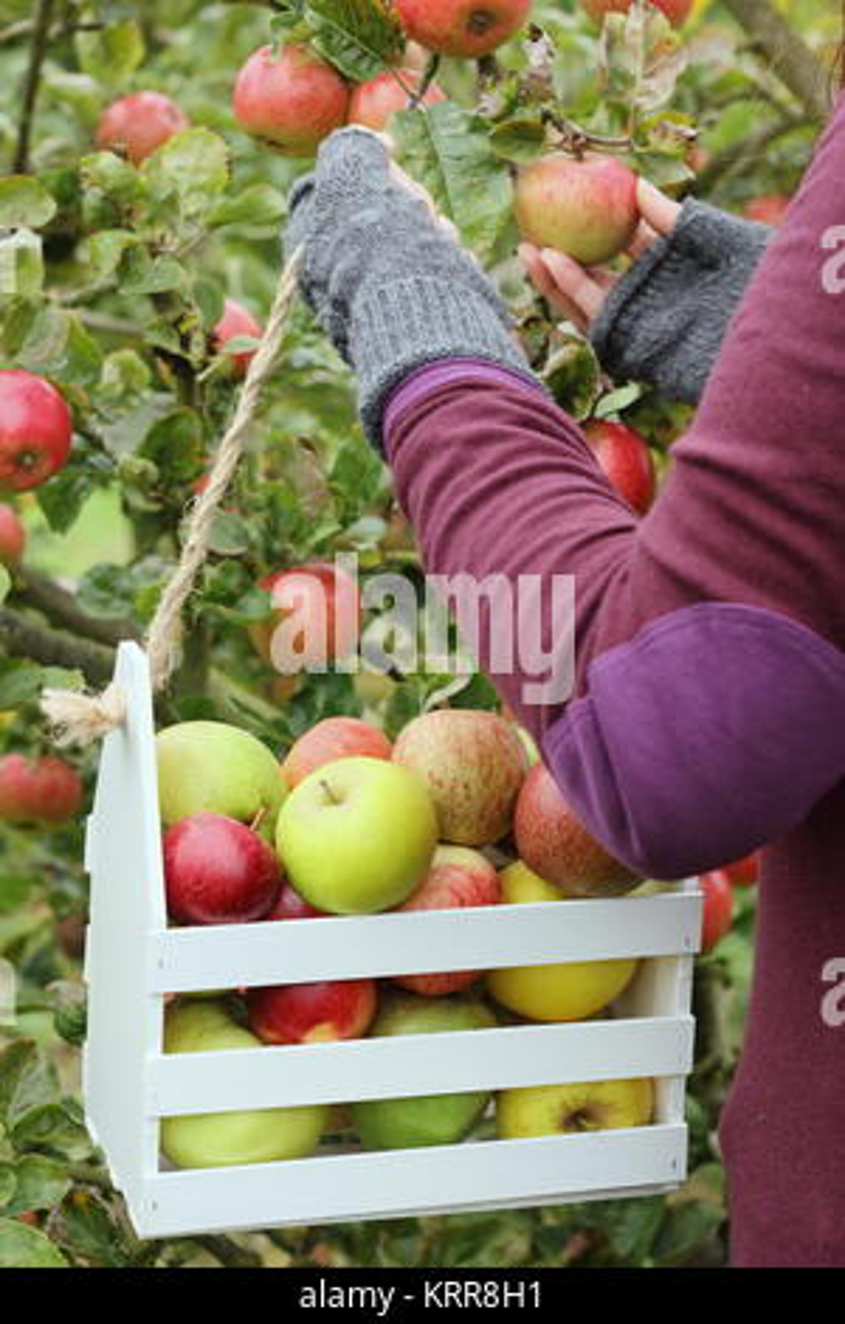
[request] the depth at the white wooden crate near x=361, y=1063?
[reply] roughly 1.35 m
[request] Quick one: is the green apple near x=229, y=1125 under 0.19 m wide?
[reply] yep
